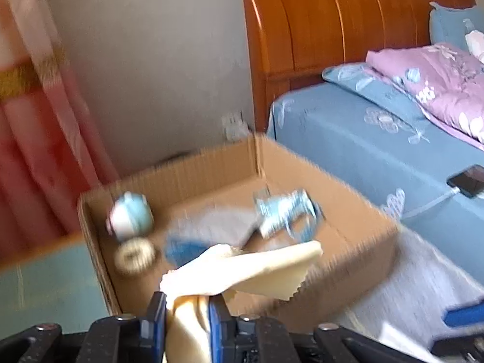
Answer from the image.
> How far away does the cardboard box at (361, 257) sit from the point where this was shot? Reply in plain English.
That's 27.2 cm.
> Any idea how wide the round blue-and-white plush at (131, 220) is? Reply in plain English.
My estimate is 5.5 cm.
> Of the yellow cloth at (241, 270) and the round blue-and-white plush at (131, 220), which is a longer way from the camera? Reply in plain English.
It's the round blue-and-white plush.
